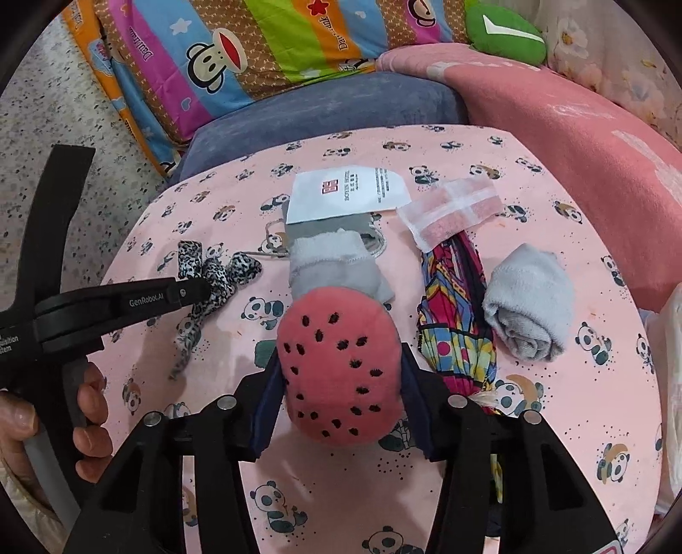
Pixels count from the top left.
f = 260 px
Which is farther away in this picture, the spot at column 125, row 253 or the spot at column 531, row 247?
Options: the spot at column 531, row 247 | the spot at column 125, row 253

the spot at column 125, row 253

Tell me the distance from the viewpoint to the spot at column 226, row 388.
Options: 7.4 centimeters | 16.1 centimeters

16.1 centimeters

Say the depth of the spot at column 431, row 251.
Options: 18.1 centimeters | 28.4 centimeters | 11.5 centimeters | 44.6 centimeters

18.1 centimeters

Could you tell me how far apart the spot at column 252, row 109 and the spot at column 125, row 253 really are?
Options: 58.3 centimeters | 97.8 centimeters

58.3 centimeters

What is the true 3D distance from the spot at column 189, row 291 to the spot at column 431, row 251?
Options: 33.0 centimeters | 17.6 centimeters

17.6 centimeters

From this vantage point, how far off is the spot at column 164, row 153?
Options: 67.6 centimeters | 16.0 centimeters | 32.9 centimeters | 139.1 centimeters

67.6 centimeters

